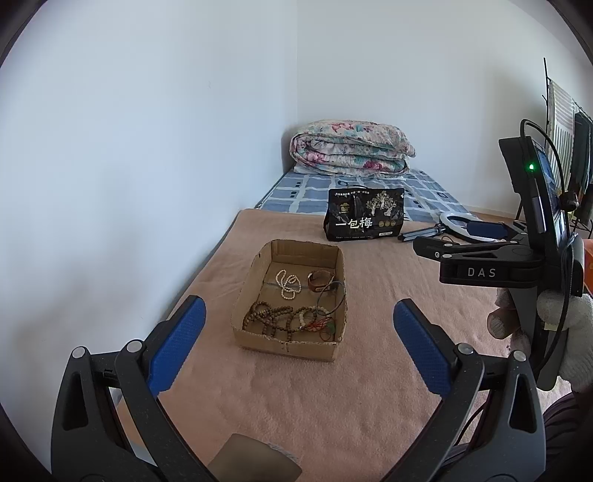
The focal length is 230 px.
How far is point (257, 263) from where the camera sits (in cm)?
46.3

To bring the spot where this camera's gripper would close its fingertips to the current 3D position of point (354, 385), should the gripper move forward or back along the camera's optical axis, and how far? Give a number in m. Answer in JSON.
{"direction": "forward", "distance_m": 0.152}

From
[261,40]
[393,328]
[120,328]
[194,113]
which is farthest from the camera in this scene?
[261,40]

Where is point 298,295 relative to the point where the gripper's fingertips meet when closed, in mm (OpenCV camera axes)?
(4, 90, 322)

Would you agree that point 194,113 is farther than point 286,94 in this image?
No

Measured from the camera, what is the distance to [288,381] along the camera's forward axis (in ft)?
0.958

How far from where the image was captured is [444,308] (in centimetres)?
39.6

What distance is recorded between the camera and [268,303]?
1.385ft

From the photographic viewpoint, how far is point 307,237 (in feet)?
2.168

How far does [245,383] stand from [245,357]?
4.8 centimetres

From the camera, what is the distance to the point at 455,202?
3.322ft

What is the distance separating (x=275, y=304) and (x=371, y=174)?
3.590 ft

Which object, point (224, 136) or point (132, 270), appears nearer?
point (132, 270)

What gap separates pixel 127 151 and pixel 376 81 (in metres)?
1.733

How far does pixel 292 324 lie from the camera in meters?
0.384

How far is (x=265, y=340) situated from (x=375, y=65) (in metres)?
1.860

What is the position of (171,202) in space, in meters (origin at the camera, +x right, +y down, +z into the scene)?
(-0.259, -0.065, 0.420)

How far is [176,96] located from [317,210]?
0.610 m

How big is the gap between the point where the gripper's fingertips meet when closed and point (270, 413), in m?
0.247

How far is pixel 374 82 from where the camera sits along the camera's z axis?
1.381 metres

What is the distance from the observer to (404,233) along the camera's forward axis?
0.631m

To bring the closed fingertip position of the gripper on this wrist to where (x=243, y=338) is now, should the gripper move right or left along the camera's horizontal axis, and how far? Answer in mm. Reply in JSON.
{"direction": "left", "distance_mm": 80}

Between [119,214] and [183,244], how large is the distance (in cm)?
19.8

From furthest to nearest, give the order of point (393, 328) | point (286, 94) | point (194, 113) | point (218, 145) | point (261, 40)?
point (286, 94) → point (261, 40) → point (218, 145) → point (194, 113) → point (393, 328)

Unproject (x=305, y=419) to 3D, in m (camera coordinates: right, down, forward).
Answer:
(0.011, 0.255, 0.236)

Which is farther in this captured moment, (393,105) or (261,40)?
(393,105)

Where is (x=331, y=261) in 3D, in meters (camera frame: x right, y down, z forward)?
(0.079, 0.065, 0.521)
